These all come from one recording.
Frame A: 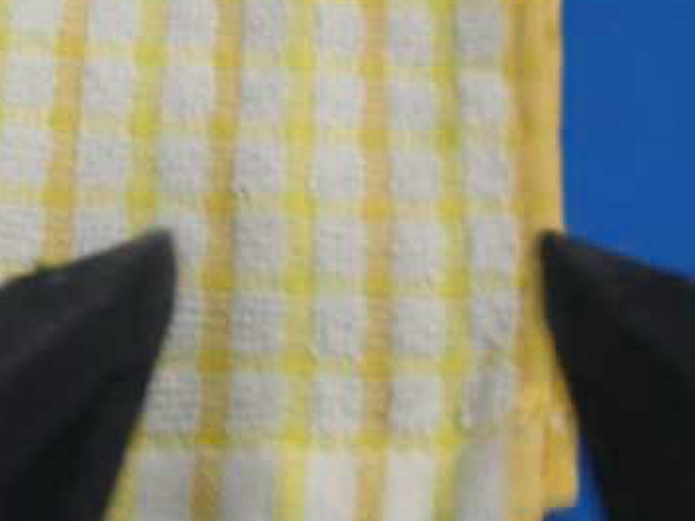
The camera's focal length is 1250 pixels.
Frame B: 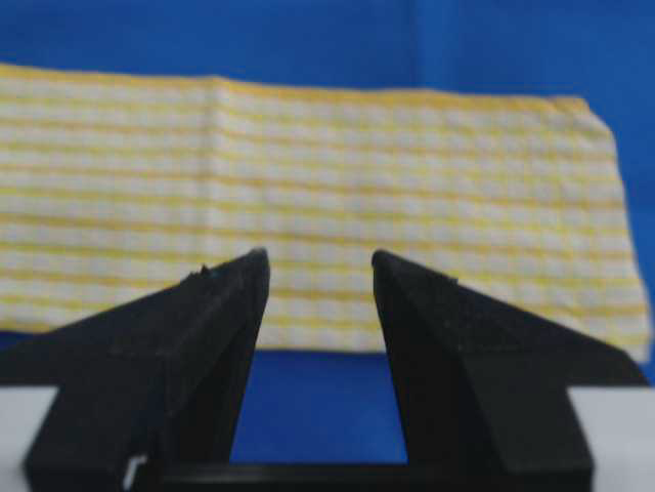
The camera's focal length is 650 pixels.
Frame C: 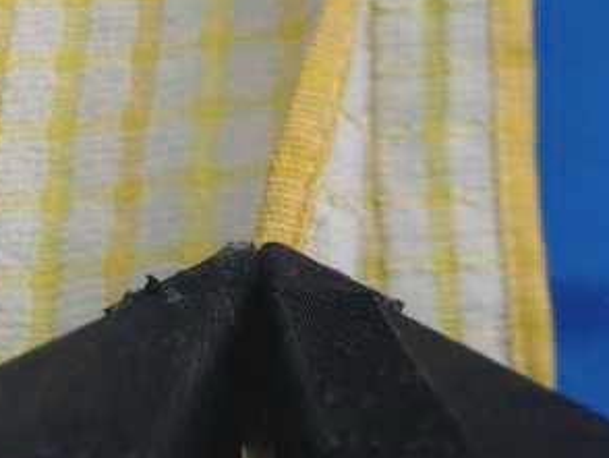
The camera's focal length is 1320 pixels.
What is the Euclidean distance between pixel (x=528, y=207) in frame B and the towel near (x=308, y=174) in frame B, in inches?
4.3 inches
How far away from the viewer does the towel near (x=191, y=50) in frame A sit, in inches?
8.2 inches
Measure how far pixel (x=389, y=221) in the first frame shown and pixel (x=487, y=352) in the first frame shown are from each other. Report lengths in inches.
1.1 inches
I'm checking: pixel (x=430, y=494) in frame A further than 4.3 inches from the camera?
yep
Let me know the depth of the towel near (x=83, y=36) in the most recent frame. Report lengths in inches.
8.5 inches
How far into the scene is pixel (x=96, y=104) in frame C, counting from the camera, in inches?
8.3 inches
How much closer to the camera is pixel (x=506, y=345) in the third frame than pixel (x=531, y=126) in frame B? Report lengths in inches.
4.6 inches
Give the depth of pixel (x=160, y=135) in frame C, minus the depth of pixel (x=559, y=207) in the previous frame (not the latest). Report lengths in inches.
-4.4 inches
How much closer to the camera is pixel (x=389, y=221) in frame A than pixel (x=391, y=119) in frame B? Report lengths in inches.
4.9 inches
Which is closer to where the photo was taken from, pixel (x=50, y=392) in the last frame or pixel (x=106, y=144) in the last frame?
pixel (x=50, y=392) in the last frame
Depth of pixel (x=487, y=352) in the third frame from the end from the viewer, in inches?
8.1 inches
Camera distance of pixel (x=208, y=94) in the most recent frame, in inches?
8.2 inches
